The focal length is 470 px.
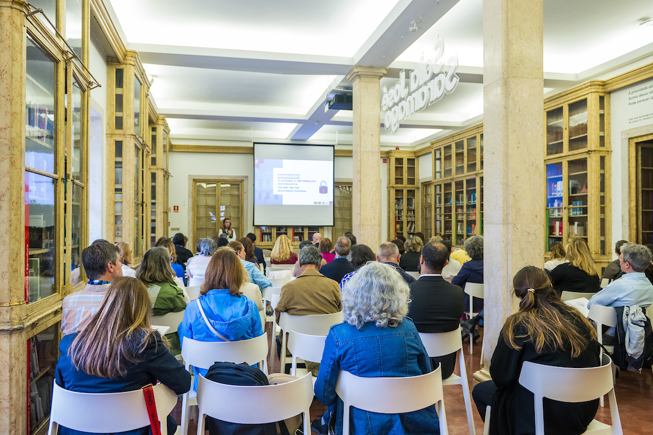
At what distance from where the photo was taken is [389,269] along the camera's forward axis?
2163mm

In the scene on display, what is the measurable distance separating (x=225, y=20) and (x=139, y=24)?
1.22 m

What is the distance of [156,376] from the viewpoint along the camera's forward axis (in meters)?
1.83

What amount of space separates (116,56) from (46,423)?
15.7 feet

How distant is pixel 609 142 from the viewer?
24.8 feet

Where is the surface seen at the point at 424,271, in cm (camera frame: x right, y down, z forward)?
(65, 36, 317)

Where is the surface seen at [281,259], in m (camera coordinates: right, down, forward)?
(-0.58, 0.55, 6.16)

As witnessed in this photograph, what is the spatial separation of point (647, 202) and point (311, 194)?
760cm

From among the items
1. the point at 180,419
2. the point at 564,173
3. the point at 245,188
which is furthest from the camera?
the point at 245,188

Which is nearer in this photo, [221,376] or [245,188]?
[221,376]

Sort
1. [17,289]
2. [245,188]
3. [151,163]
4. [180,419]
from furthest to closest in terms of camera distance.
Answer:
1. [245,188]
2. [151,163]
3. [180,419]
4. [17,289]

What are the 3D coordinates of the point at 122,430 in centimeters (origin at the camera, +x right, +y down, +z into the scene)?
(-75, 78, 172)

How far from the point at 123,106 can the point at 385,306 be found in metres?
5.57

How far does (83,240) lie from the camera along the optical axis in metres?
3.90

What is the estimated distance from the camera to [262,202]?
495 inches

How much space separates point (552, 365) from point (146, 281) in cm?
256

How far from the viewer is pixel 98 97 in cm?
586

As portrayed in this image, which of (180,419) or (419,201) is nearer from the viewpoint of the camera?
(180,419)

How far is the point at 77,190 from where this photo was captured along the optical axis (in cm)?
376

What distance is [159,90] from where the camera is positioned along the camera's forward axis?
951cm

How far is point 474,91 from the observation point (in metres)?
9.52

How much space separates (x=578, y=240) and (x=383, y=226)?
32.5 ft

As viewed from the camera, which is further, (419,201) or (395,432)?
(419,201)
